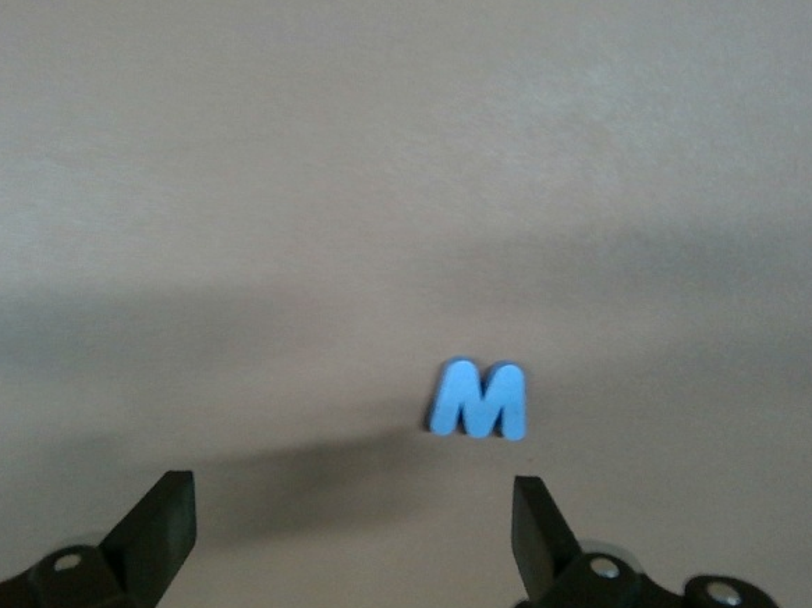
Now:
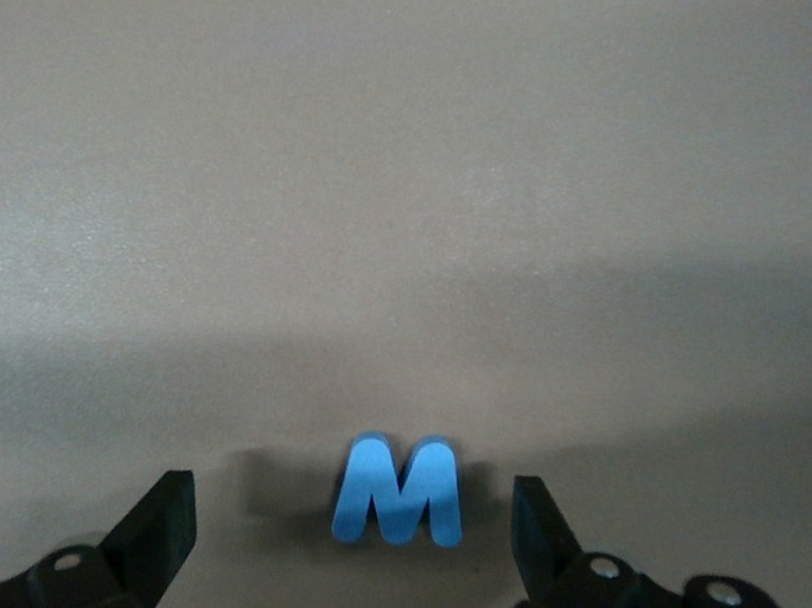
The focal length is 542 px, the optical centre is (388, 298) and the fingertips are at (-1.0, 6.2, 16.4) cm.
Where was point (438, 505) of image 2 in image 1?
[509, 411]
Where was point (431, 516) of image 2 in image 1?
[503, 419]
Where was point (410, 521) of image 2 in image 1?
[488, 421]
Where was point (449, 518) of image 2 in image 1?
[517, 420]
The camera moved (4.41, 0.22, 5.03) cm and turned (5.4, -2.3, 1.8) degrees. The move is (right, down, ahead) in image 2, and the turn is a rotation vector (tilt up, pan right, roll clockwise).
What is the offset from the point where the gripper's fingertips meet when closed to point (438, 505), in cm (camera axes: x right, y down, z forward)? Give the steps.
In image 1: (509, 411)
Lens distortion: small
With the camera's turn undone = (509, 411) rotated by (-5.4, 2.3, -1.8) degrees = (540, 463)
Parallax in x = 540 - 438 = 102 px
Pixels from centre = 540 - 388 = 152 px
Depth = (focal length * move right - pixels from centre * move ahead) / parallax = (542 * 4.41 - 152 * 5.03) / 102 = (2390.22 - 764.56) / 102 = 1625.66 / 102 = 15.9 cm
Right of the camera = (x - centre x) * depth / focal length = (438 - 388) * 15.9 / 542 = 1.5 cm
Down from the camera = (y - centre y) * depth / focal length = (505 - 298) * 15.9 / 542 = 6.1 cm
From the fingertips = (right, down, depth) - fingertips = (1.5, 6.1, 15.9) - (-1.0, 6.2, 16.4) = (2.5, -0.1, -0.5) cm
Between the fingers? maybe
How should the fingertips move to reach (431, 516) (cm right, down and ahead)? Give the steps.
In image 1: (503, 419)
Lens distortion: small
With the camera's turn undone = (503, 419) rotated by (-5.4, 2.3, -1.8) degrees = (534, 471)
Parallax in x = 534 - 431 = 103 px
Pixels from centre = 534 - 388 = 146 px
Depth = (focal length * move right - pixels from centre * move ahead) / parallax = (542 * 4.41 - 146 * 5.03) / 103 = (2390.22 - 734.38) / 103 = 1655.84 / 103 = 16.1 cm
Right of the camera = (x - centre x) * depth / focal length = (431 - 388) * 16.1 / 542 = 1.3 cm
Down from the camera = (y - centre y) * depth / focal length = (516 - 298) * 16.1 / 542 = 6.5 cm
From the fingertips = (right, down, depth) - fingertips = (1.3, 6.5, 16.1) - (-1.0, 6.2, 16.4) = (2.3, 0.3, -0.3) cm
Between the fingers? maybe
